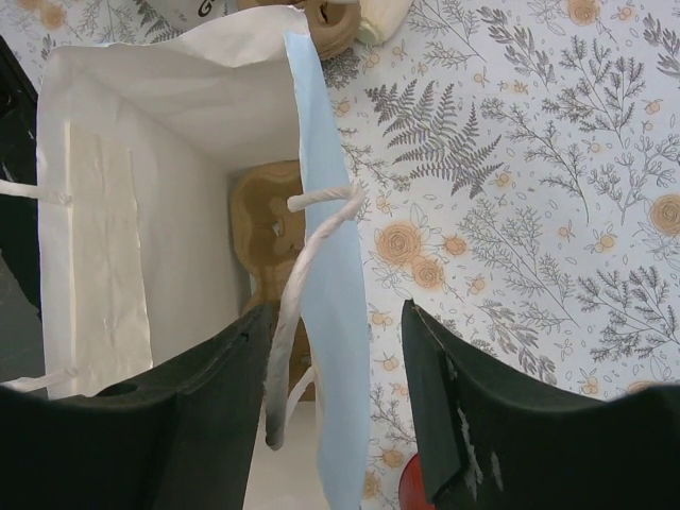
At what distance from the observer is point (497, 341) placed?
41.0 cm

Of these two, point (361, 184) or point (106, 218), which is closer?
point (106, 218)

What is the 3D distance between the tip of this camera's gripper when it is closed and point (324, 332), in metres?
0.026

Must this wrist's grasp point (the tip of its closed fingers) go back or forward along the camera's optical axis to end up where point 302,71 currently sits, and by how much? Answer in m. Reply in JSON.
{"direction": "forward", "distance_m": 0.020}

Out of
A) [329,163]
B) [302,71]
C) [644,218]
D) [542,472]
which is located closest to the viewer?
[542,472]

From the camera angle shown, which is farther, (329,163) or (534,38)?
(534,38)

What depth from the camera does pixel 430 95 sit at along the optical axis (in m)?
0.426

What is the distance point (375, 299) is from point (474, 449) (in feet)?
1.149

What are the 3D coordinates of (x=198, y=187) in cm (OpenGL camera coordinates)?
(-10.8, 5.5, -31.6)

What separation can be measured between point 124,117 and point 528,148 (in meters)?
0.363

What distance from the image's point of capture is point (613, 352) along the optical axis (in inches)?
15.76

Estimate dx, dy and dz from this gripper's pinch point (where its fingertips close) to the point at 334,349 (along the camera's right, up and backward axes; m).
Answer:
(-0.001, -0.019, -0.030)

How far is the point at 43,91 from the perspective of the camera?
0.177 meters

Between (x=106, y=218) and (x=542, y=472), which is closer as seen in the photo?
(x=542, y=472)

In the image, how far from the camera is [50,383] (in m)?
0.167

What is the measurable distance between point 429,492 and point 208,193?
11.21 inches

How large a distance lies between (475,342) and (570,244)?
134 mm

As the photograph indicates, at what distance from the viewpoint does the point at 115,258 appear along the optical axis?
210 mm

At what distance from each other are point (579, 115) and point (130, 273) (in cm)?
42.7

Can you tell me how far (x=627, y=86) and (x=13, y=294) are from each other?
0.682m

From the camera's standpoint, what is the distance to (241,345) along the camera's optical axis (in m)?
0.106

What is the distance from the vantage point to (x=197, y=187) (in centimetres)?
31.6

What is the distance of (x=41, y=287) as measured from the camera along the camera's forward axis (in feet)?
0.578

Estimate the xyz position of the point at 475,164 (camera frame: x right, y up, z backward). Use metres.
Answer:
(0.136, 0.096, -0.419)

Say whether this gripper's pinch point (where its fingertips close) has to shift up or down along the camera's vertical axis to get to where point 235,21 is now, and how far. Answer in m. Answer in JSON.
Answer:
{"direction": "up", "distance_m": 0.121}

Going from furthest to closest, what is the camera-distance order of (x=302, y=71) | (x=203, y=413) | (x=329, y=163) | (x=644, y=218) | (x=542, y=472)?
(x=644, y=218) > (x=329, y=163) > (x=302, y=71) > (x=203, y=413) > (x=542, y=472)

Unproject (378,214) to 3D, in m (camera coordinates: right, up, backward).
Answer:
(0.039, 0.046, -0.426)
